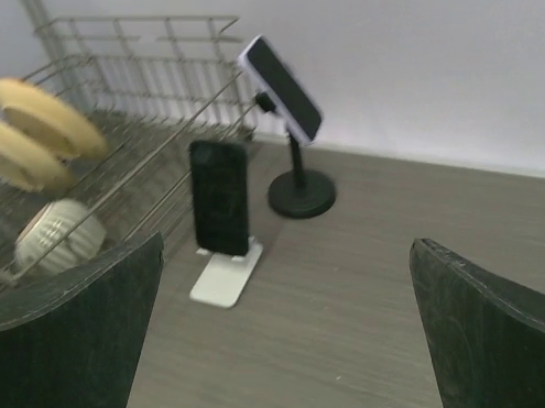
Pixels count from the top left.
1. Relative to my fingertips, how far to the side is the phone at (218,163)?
8.6 centimeters left
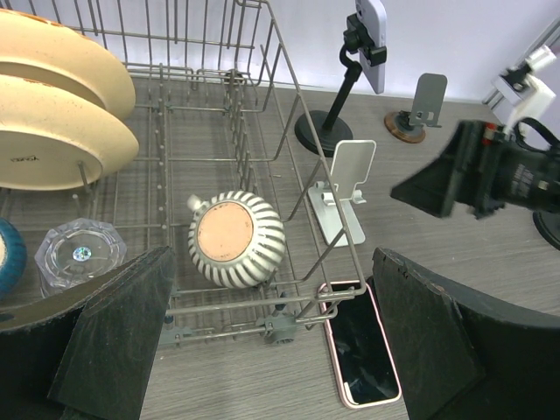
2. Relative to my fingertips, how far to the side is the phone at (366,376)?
10.4 centimeters right
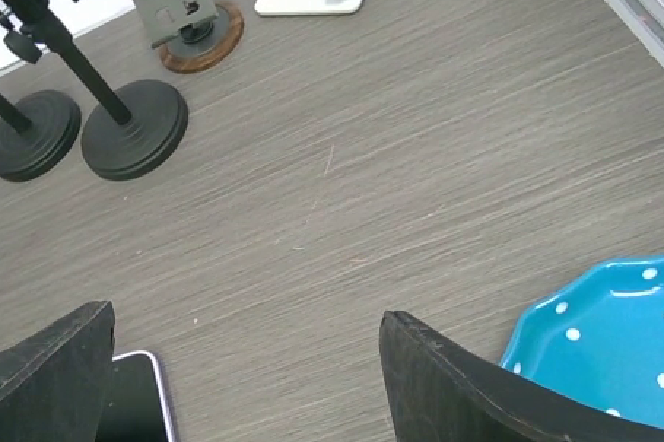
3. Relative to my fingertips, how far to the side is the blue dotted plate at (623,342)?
20.8 centimeters right
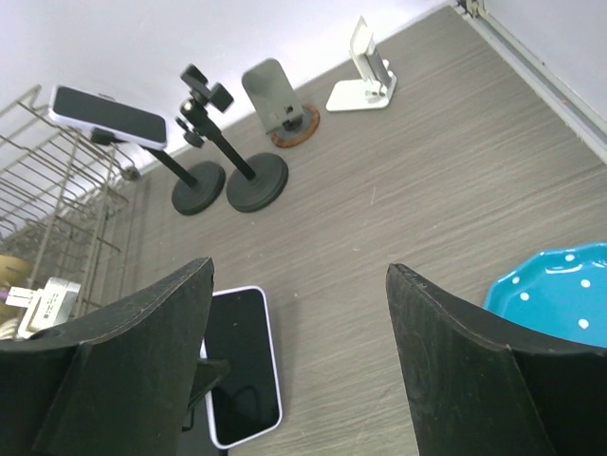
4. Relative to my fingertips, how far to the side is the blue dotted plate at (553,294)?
23.0 centimeters right
